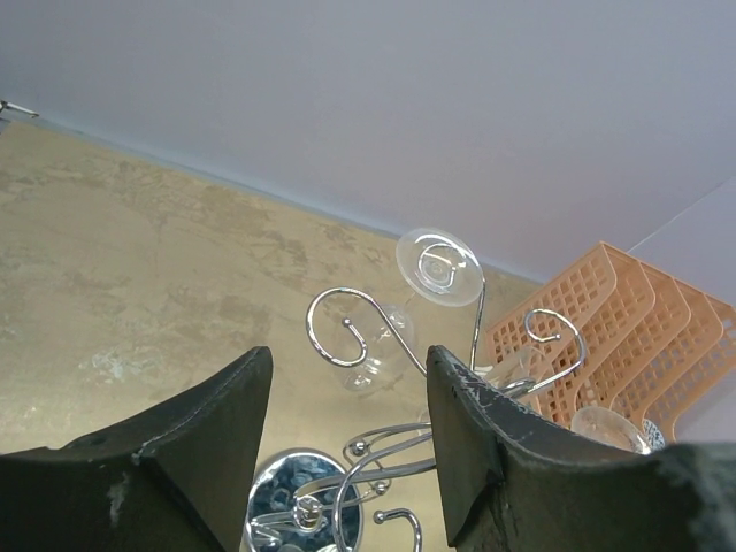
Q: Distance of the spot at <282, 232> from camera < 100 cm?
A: yes
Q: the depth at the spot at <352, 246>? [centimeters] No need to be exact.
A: Approximately 81 cm.
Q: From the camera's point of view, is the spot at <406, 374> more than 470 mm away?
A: yes
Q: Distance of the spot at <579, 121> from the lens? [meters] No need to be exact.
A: 0.73 m from the camera.
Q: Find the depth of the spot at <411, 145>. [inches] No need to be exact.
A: 29 in.
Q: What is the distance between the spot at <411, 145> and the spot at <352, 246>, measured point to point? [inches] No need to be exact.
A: Roughly 8 in in a straight line.
